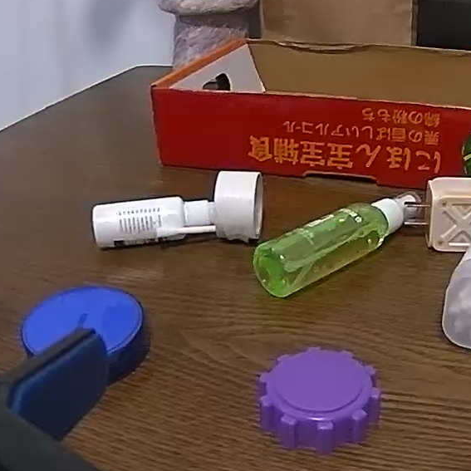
Turning the picture a quarter turn clockwise, is the cream cube-shaped plug then above or below the ribbed purple screw cap at (320, 398)?
Answer: Below
Would it be a mistake to describe the ribbed purple screw cap at (320, 398) as being to the right of the white spray bottle at (177, 219) in this photo?
Answer: No
Asked which side of the cream cube-shaped plug the white spray bottle at (177, 219) is on, which answer would be the truth, left or right?
Answer: Left
Drag the shallow red cardboard box at (351, 143) horizontally toward the nearest side edge of the frame. Which of its sides is at the back, right or left?
Answer: Left
Is the shallow red cardboard box at (351, 143) neither right of the centre nor in the exact middle of the photo?
Answer: No
